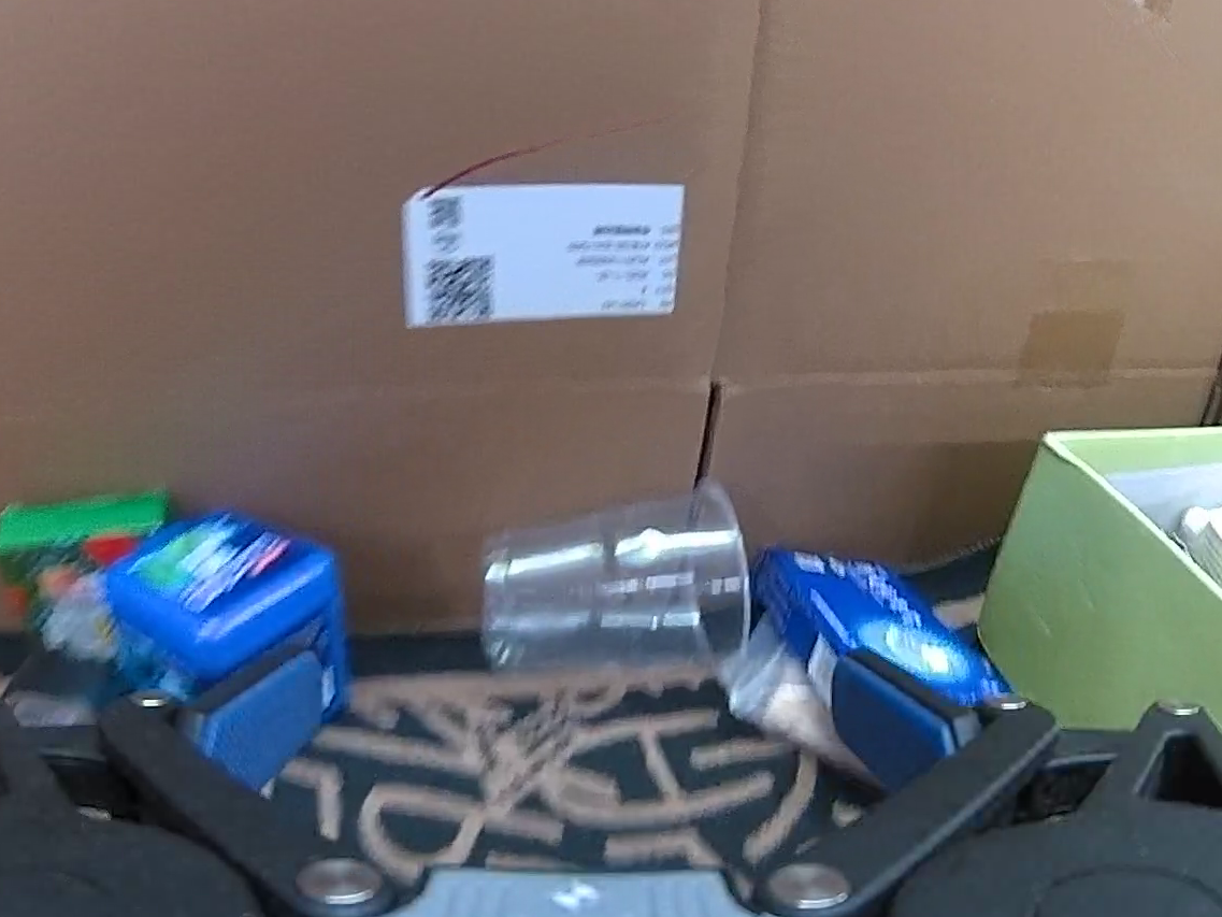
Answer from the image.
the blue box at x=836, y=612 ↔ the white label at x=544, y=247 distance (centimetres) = 15.3
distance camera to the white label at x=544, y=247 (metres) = 0.227
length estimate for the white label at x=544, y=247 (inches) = 3.2
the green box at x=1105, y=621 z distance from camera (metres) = 0.222
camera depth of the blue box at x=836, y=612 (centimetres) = 25.9
